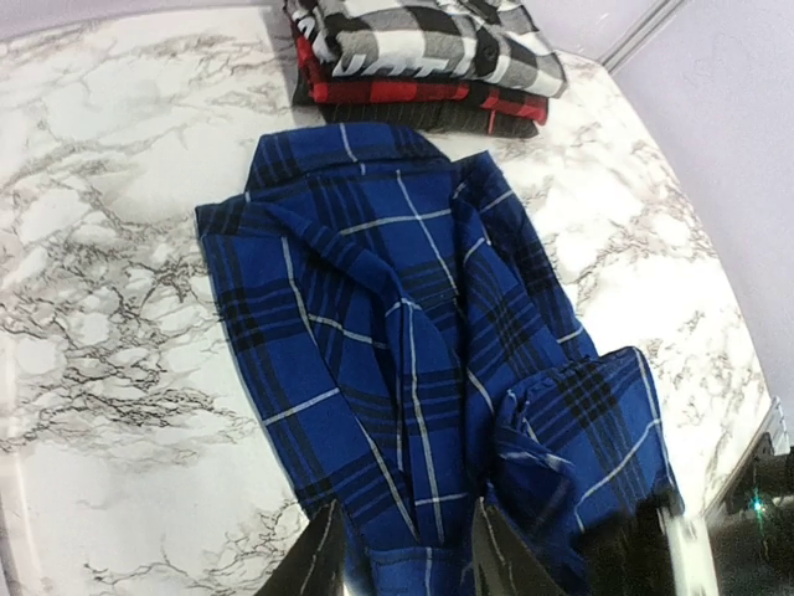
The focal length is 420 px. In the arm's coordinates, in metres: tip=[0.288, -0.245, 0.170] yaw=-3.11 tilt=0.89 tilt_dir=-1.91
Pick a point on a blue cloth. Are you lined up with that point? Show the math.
Blue cloth: pixel (423, 371)
Spot straight below the gripper: (306, 489)
Gap right in the image: about 0.071 m
Gap up in the image: about 0.075 m
Image right, in the arm's axes = (cos(yaw), sin(yaw)) = (cos(-3.11), sin(-3.11)) = (-1.000, -0.032)
Image up, in the arm's axes = (-sin(yaw), cos(yaw)) = (0.032, -1.000)
Move = gap right * image right + gap up * image up = 0.071 * (-1.000, -0.032) + 0.075 * (0.032, -1.000) = (-0.069, -0.077) m
Goal = tip + move = (0.288, -0.245) + (-0.069, -0.077) = (0.219, -0.322) m
Length of the move = sqrt((-0.069)^2 + (-0.077)^2) = 0.103 m
Lined up (within 0.02 m)? 0.103 >= 0.02, so no
